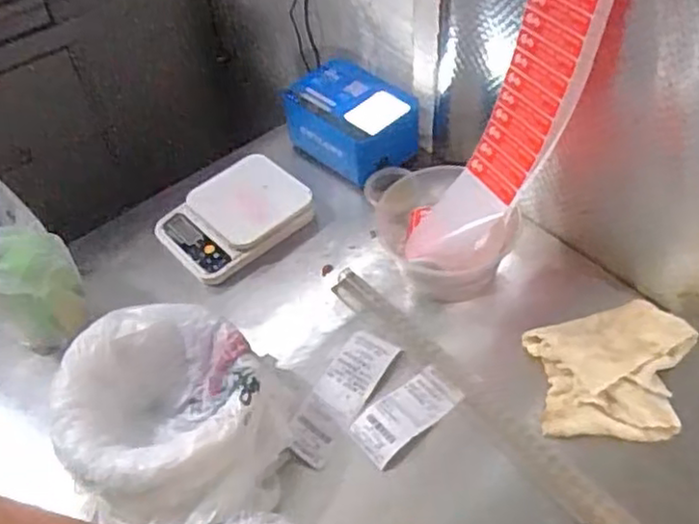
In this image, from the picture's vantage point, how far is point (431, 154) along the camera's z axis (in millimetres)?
999

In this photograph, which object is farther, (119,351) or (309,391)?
(309,391)

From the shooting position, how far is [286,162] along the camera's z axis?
102.3 centimetres

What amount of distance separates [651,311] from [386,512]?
0.363m

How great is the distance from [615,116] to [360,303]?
0.352 meters

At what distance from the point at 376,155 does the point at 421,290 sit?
225 mm

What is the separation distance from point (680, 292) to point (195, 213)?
1.931 ft

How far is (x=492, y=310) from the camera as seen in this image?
84.1 cm

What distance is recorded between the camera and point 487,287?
838 millimetres

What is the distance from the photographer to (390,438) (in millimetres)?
718

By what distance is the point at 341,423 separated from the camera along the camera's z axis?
2.441 feet

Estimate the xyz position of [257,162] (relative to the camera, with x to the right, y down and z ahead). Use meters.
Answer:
(-0.124, -0.136, 0.954)

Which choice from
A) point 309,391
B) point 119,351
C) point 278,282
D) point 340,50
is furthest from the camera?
point 340,50

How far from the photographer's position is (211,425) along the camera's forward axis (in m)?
0.636

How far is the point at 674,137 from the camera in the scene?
27.26 inches

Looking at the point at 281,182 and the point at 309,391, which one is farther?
the point at 281,182

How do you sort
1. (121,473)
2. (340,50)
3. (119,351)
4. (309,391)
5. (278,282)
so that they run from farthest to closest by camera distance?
(340,50)
(278,282)
(309,391)
(119,351)
(121,473)

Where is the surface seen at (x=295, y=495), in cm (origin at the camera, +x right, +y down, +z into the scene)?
(-5.3, 23.2, 70.0)

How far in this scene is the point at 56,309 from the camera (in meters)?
0.788

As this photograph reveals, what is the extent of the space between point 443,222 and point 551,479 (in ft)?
1.008

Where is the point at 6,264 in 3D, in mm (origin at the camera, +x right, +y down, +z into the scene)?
(-336, 2, 695)

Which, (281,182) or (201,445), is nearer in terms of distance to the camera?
(201,445)

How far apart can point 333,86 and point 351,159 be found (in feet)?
0.354
